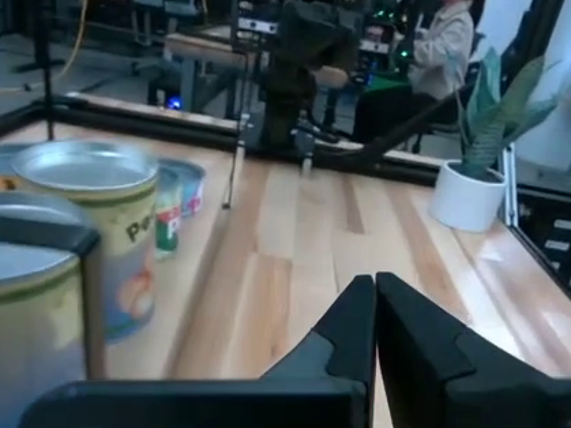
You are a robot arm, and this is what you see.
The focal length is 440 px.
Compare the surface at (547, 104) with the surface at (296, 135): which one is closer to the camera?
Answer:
the surface at (547, 104)
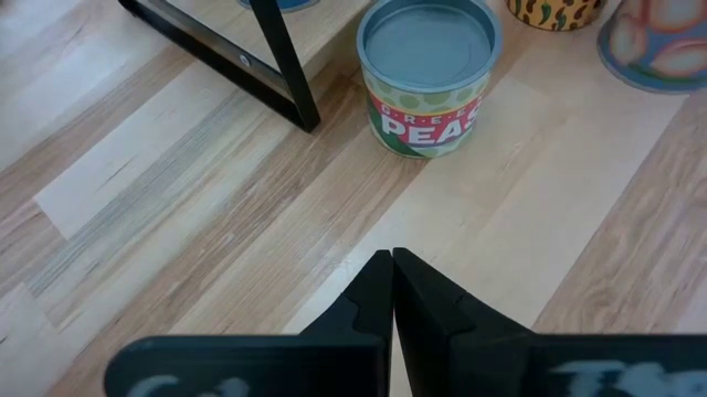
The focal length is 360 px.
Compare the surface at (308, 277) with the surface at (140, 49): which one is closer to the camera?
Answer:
the surface at (308, 277)
